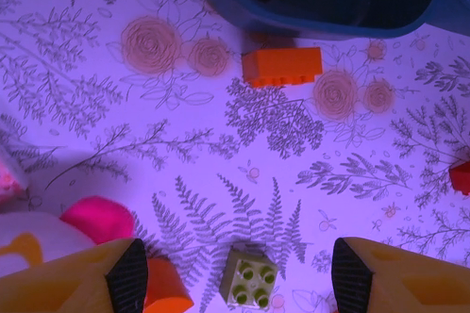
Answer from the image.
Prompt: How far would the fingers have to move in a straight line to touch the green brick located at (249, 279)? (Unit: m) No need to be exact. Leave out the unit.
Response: 0.17

